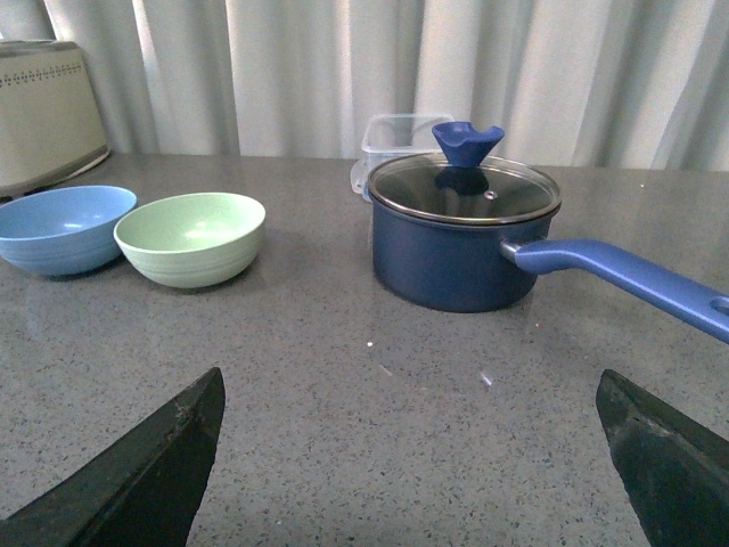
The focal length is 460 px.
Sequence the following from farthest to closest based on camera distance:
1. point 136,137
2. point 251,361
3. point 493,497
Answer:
point 136,137, point 251,361, point 493,497

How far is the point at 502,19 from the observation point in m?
0.670

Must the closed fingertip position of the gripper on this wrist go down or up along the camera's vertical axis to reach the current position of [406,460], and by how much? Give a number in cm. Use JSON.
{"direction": "down", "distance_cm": 8.3}

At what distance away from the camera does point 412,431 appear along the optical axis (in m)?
0.280

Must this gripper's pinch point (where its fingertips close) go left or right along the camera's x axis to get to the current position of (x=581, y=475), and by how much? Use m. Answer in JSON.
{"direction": "right", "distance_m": 0.114}

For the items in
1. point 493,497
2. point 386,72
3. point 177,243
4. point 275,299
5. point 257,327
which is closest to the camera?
point 493,497

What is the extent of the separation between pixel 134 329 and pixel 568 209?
528 millimetres

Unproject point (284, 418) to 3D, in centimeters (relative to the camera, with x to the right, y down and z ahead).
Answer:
(-5.2, 8.9, 29.0)

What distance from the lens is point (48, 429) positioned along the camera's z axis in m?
0.283

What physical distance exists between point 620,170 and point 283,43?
579 millimetres

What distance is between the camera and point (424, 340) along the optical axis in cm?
35.8

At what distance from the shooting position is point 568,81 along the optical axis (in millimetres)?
686

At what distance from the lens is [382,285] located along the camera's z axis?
1.409 feet

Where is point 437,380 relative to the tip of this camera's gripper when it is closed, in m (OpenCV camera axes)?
(0.044, 0.049, 0.220)

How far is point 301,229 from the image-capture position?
0.537 metres

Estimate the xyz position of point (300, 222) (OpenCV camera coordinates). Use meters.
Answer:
(-0.079, -0.068, 0.553)

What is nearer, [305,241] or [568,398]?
[568,398]

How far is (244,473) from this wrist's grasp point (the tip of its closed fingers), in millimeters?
194

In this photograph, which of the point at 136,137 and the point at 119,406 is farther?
the point at 136,137

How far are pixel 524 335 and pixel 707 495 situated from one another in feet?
0.984

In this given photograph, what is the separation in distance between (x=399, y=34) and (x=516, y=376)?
571mm

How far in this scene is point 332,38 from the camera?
70.7cm

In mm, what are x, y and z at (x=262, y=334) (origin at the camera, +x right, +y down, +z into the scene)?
(-82, 44, 364)

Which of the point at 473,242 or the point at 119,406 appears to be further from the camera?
the point at 473,242

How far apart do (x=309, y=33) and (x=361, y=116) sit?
0.497ft

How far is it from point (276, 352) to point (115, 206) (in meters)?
0.297

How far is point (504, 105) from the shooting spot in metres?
0.738
